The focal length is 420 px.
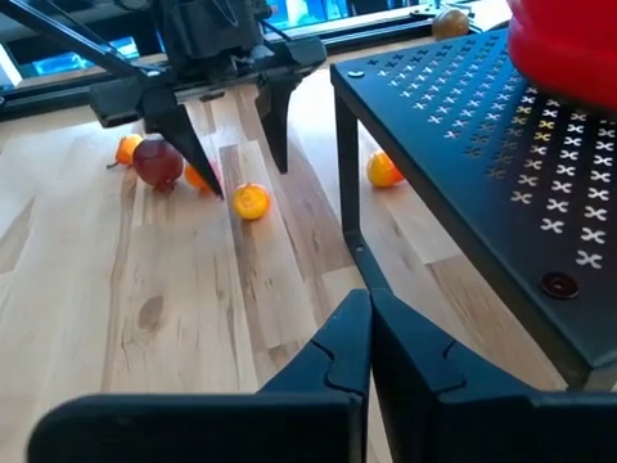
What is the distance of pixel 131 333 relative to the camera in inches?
11.55

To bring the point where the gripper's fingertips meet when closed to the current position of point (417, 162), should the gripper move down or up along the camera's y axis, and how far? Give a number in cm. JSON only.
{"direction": "up", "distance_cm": 4.6}

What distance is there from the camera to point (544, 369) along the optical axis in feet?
0.749

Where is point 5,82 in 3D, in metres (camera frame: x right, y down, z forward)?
(-0.466, -0.229, 0.666)

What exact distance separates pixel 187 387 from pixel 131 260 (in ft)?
0.460

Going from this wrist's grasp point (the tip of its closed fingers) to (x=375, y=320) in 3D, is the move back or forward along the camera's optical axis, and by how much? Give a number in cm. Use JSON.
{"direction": "back", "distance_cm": 2.2}

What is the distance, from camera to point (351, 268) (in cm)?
31.2

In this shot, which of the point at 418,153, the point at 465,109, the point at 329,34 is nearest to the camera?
the point at 418,153

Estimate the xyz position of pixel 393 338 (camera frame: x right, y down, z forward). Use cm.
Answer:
(1.6, 2.0, 7.6)

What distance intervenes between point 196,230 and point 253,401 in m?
0.349

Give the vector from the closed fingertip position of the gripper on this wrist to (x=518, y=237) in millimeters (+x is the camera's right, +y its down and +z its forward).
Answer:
(47, -17, 16)

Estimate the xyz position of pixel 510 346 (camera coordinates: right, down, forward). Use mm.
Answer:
(122, 69, 242)

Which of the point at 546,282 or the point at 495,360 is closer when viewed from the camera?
the point at 546,282

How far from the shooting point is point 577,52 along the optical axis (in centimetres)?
15.0

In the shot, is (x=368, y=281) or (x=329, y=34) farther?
(x=329, y=34)

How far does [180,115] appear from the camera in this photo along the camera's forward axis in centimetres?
30.9

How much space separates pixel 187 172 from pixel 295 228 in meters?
0.129

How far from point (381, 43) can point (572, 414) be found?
0.725 metres

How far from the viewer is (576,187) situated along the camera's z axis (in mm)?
138

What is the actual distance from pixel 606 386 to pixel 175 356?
9.50 inches

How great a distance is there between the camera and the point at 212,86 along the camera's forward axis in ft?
1.076

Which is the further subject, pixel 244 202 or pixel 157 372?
pixel 244 202

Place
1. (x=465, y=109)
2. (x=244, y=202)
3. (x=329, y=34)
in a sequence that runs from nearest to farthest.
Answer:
(x=465, y=109), (x=244, y=202), (x=329, y=34)

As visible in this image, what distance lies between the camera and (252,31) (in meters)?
0.285

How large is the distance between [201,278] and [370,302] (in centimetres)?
25.1

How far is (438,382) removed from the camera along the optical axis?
0.059 m

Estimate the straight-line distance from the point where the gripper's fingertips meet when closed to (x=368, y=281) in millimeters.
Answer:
191
